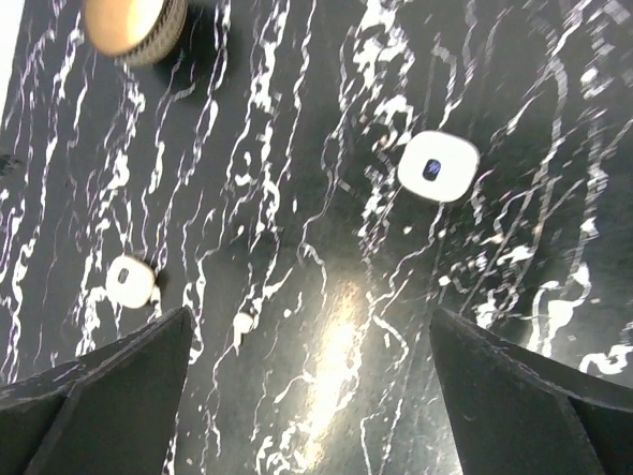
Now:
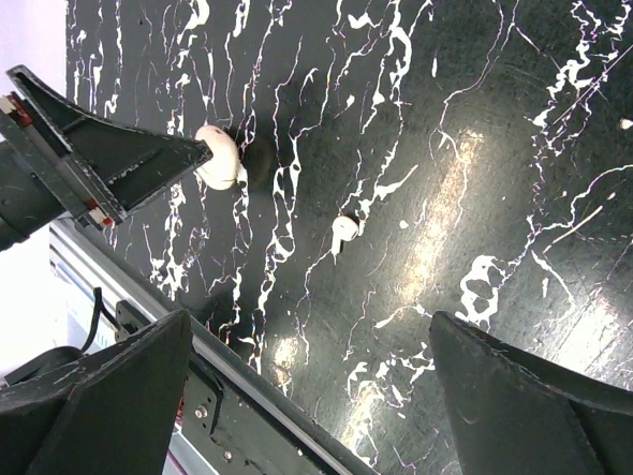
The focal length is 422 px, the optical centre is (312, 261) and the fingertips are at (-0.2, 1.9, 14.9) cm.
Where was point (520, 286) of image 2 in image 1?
[372, 343]
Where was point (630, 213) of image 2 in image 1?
[422, 281]
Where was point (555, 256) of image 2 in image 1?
[388, 317]
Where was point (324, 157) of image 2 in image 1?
[224, 271]
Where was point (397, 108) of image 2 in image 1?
[273, 233]
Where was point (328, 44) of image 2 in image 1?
[222, 196]
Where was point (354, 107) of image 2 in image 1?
[243, 235]
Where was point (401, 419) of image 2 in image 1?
out of view
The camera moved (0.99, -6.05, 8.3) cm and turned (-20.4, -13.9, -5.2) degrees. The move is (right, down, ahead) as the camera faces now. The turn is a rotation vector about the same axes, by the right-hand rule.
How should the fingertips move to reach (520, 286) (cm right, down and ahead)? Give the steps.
Match in image 1: (372, 343)
Lens distortion: small
Corrected for the turn = (372, 343) rotated by (20.4, 13.9, 5.2) degrees = (481, 201)
Shift in y = 201 − 286 = -85 px
Pixels from centre = 201 − 261 = -60 px
Depth = (focal length × move down − pixels from centre × move ahead) / shift = (422 × (-6.05) − (-60) × 8.3) / (-85) = (-2553.1 − (-498)) / (-85) = -2055.1 / (-85) = 24.2 cm
Right of the camera = (x − centre x) × depth / focal length = (520 − 312) × 24.2 / 422 = 11.9 cm
Down from the camera = (y − centre y) × depth / focal length = (286 − 261) × 24.2 / 422 = 1.4 cm
Offset = (right, down, depth) − fingertips = (11.9, 1.4, 24.2) − (-0.2, 1.9, 14.9) = (12.1, -0.5, 9.3) cm
Would the fingertips close on that exact spot? no
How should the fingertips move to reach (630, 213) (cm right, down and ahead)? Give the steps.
Match in image 1: (422, 281)
Lens distortion: small
Corrected for the turn = (422, 281) rotated by (20.4, 13.9, 5.2) degrees = (555, 137)
Shift in y = 137 − 213 = -76 px
Pixels from centre = 137 − 261 = -124 px
Depth = (focal length × move down − pixels from centre × move ahead) / shift = (422 × (-6.05) − (-124) × 8.3) / (-76) = (-2553.1 − (-1029.2)) / (-76) = -1523.9 / (-76) = 20.1 cm
Right of the camera ≈ 15.4 cm
Down from the camera ≈ -2.3 cm
Offset = (right, down, depth) − fingertips = (15.4, -2.3, 20.1) − (-0.2, 1.9, 14.9) = (15.6, -4.2, 5.2) cm
Would the fingertips close on that exact spot? no
